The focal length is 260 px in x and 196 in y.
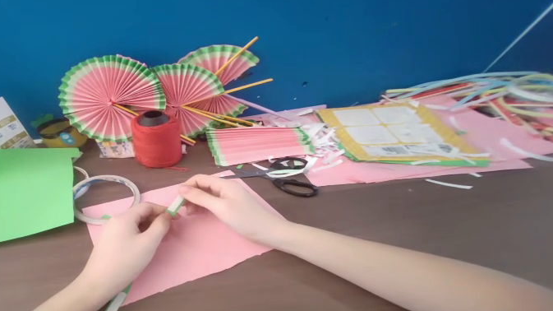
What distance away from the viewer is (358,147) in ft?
1.556

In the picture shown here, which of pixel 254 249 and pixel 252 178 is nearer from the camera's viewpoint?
pixel 254 249

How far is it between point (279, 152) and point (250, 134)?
58mm

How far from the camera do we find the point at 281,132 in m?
0.451

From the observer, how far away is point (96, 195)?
0.912ft

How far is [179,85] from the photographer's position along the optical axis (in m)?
0.351

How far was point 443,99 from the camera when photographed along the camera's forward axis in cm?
61.6

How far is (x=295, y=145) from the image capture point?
17.32 inches

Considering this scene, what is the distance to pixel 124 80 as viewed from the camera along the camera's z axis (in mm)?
309

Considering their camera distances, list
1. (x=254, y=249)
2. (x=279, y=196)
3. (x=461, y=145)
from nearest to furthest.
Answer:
(x=254, y=249)
(x=279, y=196)
(x=461, y=145)

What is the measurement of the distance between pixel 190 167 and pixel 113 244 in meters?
0.198

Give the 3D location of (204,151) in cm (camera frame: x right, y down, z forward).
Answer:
(-10.5, -1.1, 40.5)

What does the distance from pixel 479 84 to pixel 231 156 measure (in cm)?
49.0

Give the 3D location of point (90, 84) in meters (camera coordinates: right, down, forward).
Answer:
(-0.234, -0.130, 0.298)

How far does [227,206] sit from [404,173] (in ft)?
0.905

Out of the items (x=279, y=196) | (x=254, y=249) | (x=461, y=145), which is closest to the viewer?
(x=254, y=249)

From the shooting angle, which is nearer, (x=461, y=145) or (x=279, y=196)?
(x=279, y=196)

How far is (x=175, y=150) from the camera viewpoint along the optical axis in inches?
13.59

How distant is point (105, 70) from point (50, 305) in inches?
13.42

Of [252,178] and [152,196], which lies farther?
[252,178]

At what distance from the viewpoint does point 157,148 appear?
323 millimetres

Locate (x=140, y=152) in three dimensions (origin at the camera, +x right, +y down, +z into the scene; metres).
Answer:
(-0.178, -0.009, 0.327)

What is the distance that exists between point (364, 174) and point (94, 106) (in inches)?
15.20
